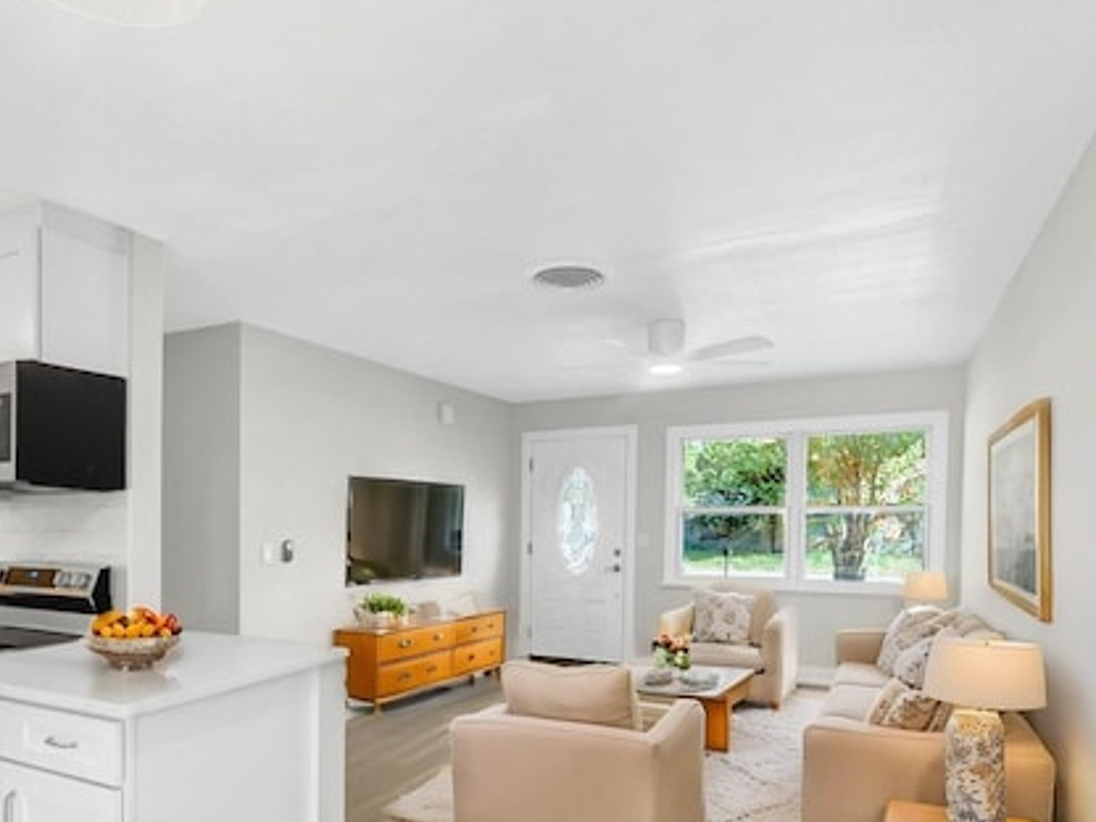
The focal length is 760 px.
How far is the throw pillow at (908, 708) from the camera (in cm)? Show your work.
Endpoints: (876, 699), (945, 726)
Actual size ≈ 27.1 cm
Apparent size = √((945 - 876)² + (726 - 699)²) = 74 px
Distance = focal length · actual size / apparent size = 760 · 27.1 / 74 = 278.3 cm
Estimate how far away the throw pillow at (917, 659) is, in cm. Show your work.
Endpoints: (926, 637), (914, 689)
Actual size ≈ 24.2 cm
Apparent size = √((926 - 914)² + (689 - 637)²) = 53 px
Distance = focal length · actual size / apparent size = 760 · 24.2 / 53 = 347.0 cm
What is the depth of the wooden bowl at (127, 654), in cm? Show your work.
Endpoints: (87, 646), (177, 645)
Actual size ≈ 27.0 cm
Apparent size = √((177 - 87)² + (646 - 645)²) = 90 px
Distance = focal length · actual size / apparent size = 760 · 27.0 / 90 = 228.0 cm
